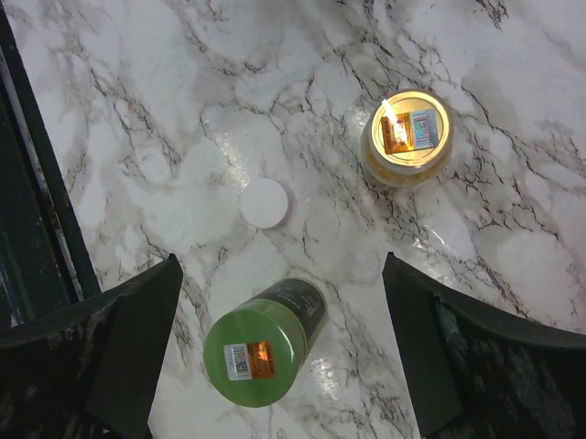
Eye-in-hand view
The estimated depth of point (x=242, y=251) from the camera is 29.0 cm.
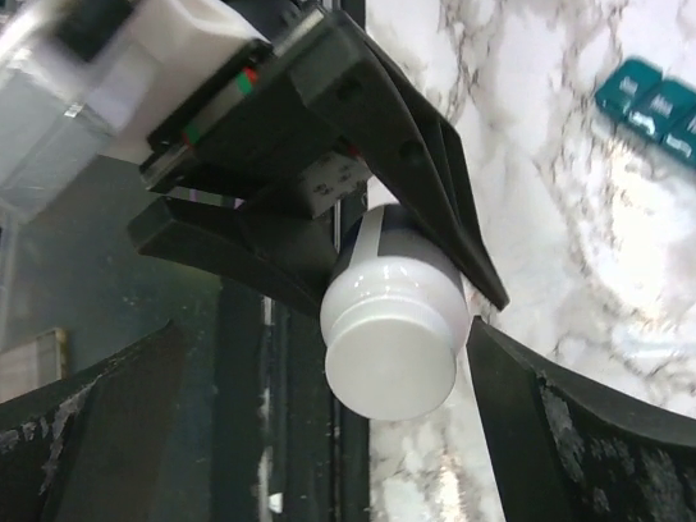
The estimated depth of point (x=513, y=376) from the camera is 10.7 cm.
